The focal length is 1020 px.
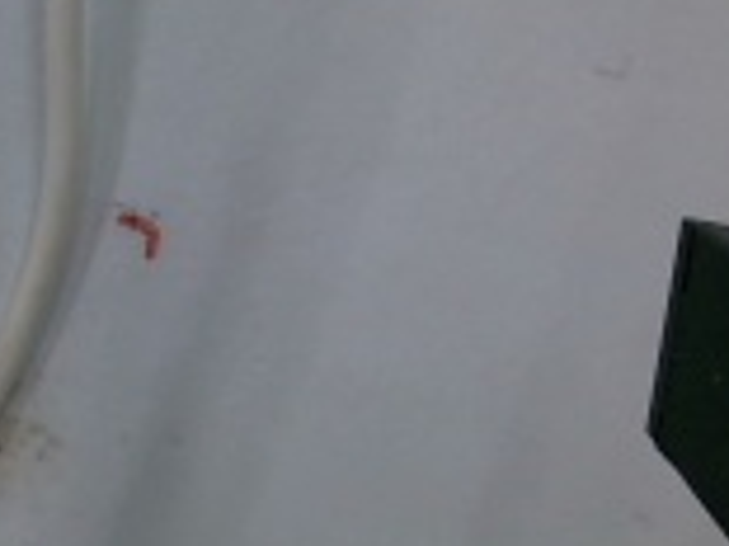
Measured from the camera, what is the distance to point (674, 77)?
22.0cm

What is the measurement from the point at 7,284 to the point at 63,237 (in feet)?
0.055

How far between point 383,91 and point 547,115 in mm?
34

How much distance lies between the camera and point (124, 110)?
0.203 metres

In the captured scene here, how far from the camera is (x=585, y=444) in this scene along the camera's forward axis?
0.748 feet

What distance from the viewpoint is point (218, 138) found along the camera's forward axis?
8.15 inches

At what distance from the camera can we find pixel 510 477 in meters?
0.227

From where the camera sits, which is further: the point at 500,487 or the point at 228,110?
the point at 500,487

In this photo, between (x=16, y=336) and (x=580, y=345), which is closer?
(x=16, y=336)

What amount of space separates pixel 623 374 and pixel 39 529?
0.423 ft

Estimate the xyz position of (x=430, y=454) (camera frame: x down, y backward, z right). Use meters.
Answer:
(0.039, -0.223, 0.013)

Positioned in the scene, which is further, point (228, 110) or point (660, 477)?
point (660, 477)

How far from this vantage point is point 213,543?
0.716 feet

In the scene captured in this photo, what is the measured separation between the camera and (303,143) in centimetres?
21.0

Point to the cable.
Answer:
(58, 152)

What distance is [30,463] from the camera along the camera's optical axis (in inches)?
8.24

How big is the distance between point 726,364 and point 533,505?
12.9cm

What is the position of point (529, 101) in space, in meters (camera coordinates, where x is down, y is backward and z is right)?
(-0.035, -0.216, 0.033)
